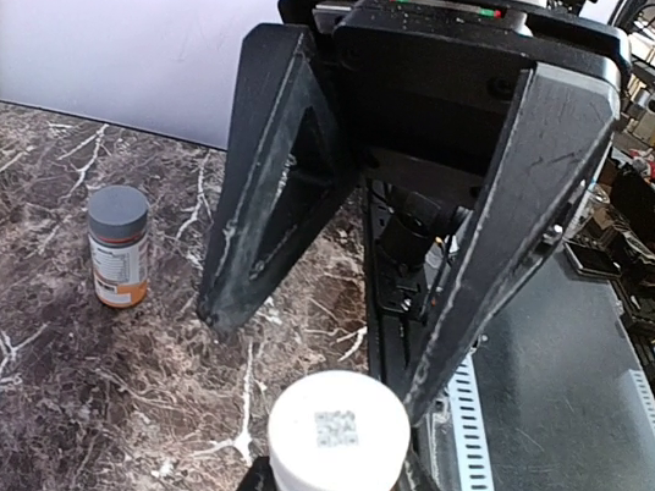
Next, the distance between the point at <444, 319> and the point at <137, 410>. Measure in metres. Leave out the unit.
0.309
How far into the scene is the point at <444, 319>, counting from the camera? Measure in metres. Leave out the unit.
0.076
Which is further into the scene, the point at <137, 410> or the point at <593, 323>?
point at <593, 323>
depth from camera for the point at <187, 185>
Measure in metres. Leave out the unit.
0.522
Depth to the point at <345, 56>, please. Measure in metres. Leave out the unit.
0.105
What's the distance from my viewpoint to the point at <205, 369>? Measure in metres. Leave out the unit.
0.350
